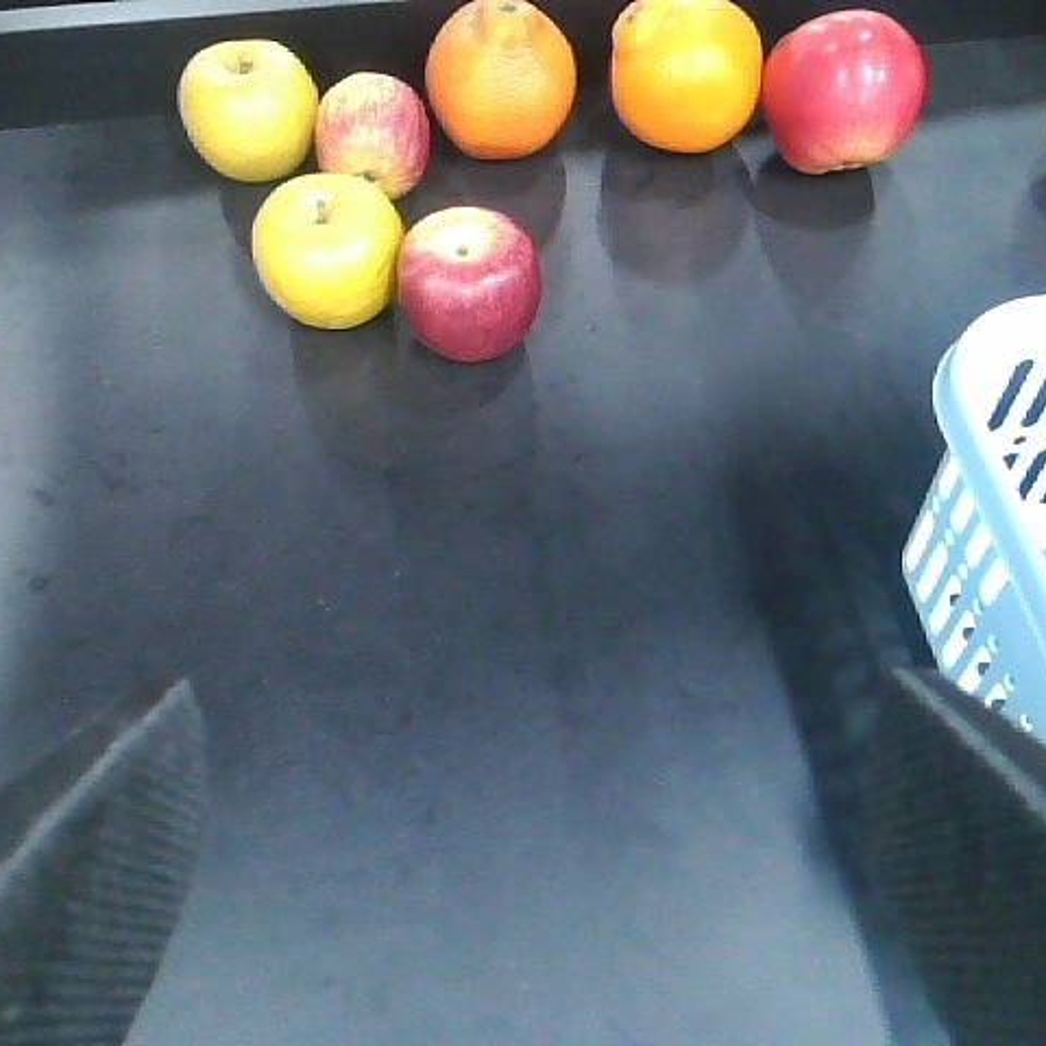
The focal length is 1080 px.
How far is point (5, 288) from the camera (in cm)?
61.9
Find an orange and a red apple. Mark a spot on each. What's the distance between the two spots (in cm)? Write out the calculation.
Orange: pixel (502, 64), depth: about 62.8 cm
Red apple: pixel (844, 77), depth: about 61.2 cm
Gap in the image plane: about 19.3 cm
Depth gap = 62.8 - 61.2 = 1.6 cm
Total distance = sqrt(gap in the image plane^2 + depth gap^2) = sqrt(19.3^2 + 1.6^2) = 19.4 cm
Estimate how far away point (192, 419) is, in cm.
56.8
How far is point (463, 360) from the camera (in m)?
0.582
